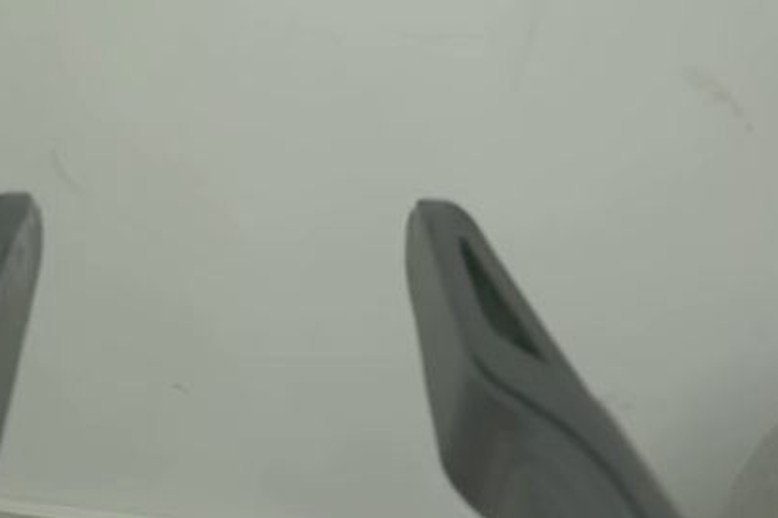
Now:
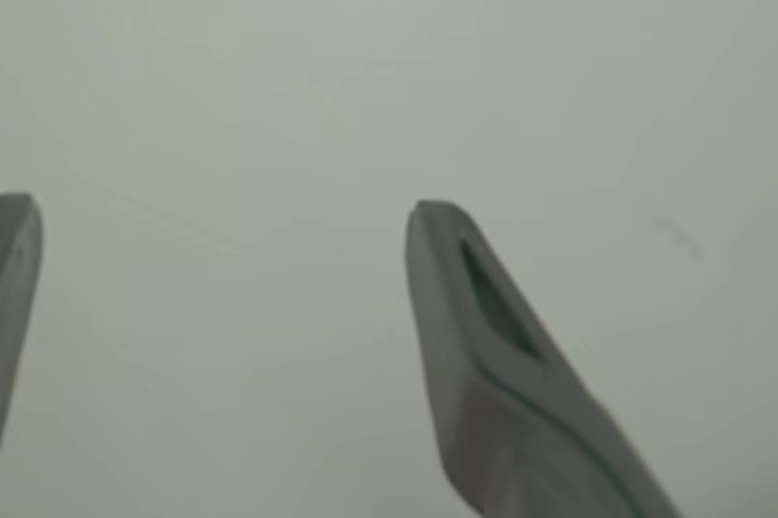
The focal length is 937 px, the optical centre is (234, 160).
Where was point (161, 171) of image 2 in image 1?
[205, 16]
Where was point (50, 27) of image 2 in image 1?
out of view
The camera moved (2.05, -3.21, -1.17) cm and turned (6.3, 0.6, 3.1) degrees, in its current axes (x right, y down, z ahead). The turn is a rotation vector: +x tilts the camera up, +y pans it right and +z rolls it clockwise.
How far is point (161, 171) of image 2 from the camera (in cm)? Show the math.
Match in image 1: (205, 16)
Lens distortion: small
Without the rotation = (205, 16) rotated by (-6.3, -0.6, -3.1) degrees = (191, 122)
Disparity in y = 122 - 171 = -49 px
Pixels from centre = 122 - 160 = -38 px
Depth = (focal length * move down - pixels from centre * move ahead) / disparity = (937 * (-3.21) - (-38) * (-1.17)) / (-49) = (-3007.77 - 44.46) / (-49) = -3052.23 / (-49) = 62.3 cm
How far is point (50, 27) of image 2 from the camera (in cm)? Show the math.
Match in image 1: out of view, so can't triangulate
Estimated depth ≈ 61.5 cm
